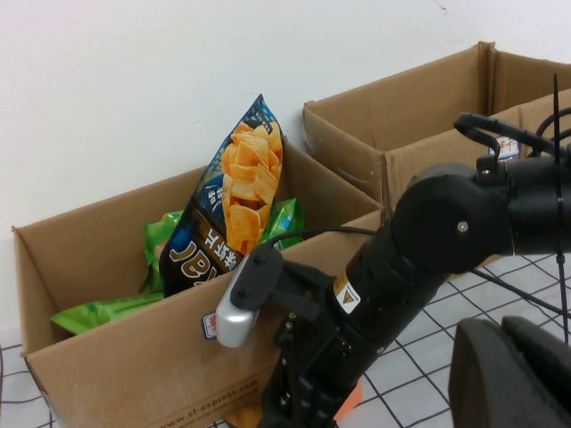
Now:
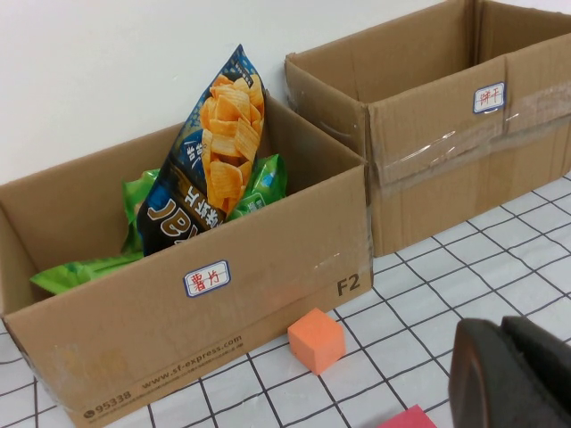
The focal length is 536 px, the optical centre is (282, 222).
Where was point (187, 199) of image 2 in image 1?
[207, 241]
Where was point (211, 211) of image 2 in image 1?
[230, 253]
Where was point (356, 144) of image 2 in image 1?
[373, 189]
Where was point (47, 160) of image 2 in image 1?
[72, 202]
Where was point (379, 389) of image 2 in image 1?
out of view
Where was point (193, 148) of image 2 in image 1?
[214, 192]
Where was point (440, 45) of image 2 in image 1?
[454, 94]
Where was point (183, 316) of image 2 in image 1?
[200, 358]
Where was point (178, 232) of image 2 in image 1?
[198, 273]
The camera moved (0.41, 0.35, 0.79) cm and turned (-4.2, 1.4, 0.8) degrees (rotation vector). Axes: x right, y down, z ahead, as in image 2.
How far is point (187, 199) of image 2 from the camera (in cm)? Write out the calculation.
Match in image 1: (207, 241)
Lens distortion: small
Corrected for the turn = (207, 241) rotated by (4.2, -1.4, -0.8) degrees = (194, 203)
Disparity in x = 194 - 187 = 7 px, too small to triangulate
Estimated depth: about 43.6 cm
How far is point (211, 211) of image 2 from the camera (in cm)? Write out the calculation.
Match in image 1: (230, 253)
Lens distortion: small
Corrected for the turn = (230, 253) rotated by (4.2, -1.4, -0.8) degrees = (217, 215)
Disparity in x = 217 - 211 = 6 px, too small to triangulate
Estimated depth: about 47.1 cm
